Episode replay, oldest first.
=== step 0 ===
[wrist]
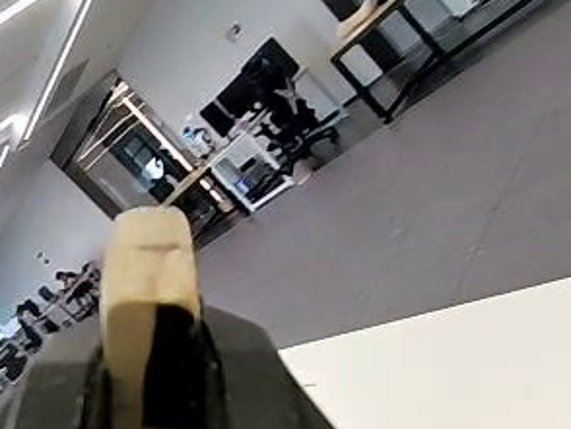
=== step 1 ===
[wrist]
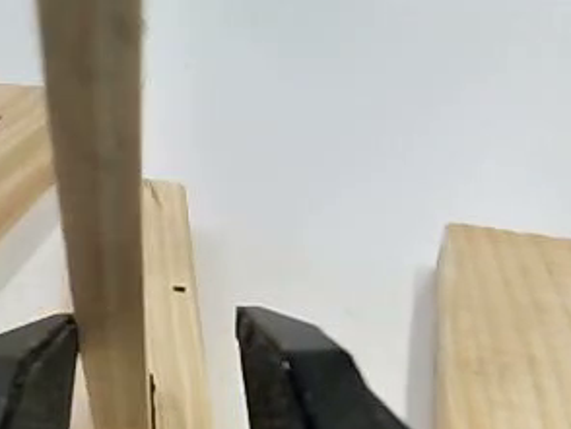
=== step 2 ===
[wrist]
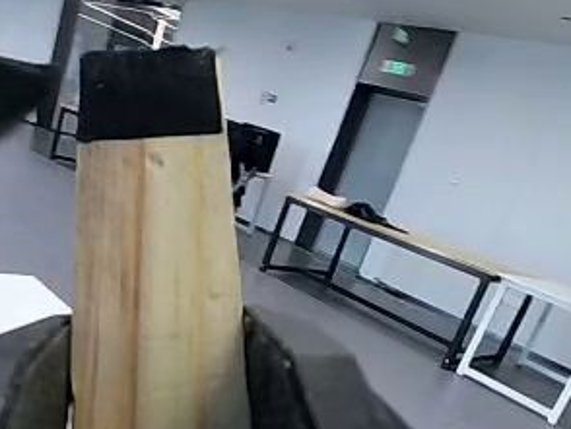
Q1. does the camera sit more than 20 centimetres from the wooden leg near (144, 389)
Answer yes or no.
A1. No.

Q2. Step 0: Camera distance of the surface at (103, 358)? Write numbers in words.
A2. Seven centimetres.

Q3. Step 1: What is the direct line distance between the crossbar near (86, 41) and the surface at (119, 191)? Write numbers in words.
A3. Two centimetres.

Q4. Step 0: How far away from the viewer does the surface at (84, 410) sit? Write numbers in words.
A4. Seven centimetres.

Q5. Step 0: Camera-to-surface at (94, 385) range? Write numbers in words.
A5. Seven centimetres.

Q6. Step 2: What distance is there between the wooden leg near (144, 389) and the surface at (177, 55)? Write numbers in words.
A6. Six centimetres.

